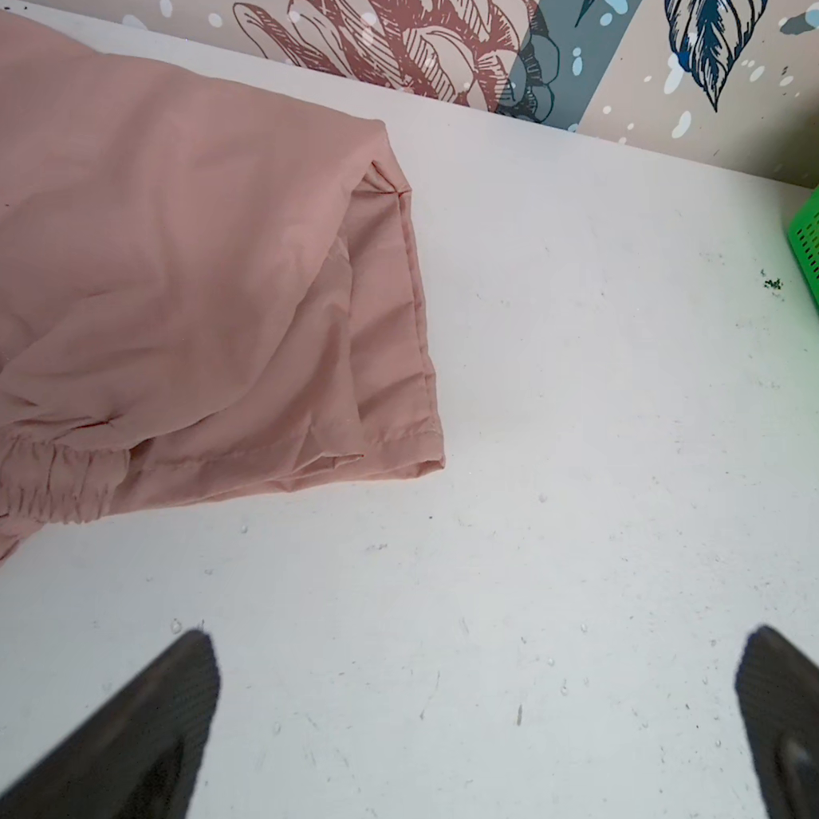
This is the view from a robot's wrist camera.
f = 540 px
The gripper's remaining advance to be level with the cloth near column 67, row 276 is 17.2cm.
The lateral correction needed for the cloth near column 67, row 276 is to the left.
For the arm to point straight at the cloth near column 67, row 276, its up/down shift in the gripper's own frame is 0.5cm up.
